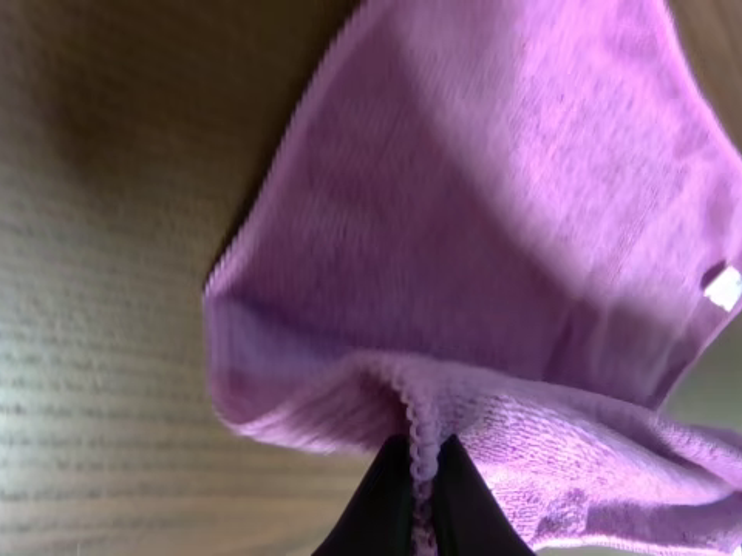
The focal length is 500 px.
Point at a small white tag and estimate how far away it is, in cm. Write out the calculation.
Position in the image: (727, 288)
Opposite edges: (714, 302), (741, 276)
Apparent span = √((741 - 714)² + (302 - 276)²) = 37 px
Physical span ≈ 2.2 cm
Depth = focal length × physical span / apparent span = 500 × 2.2 / 37 = 29.7 cm
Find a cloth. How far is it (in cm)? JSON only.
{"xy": [510, 206], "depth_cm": 17.9}
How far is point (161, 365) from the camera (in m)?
0.130
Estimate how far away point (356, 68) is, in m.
0.129
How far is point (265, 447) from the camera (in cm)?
16.0
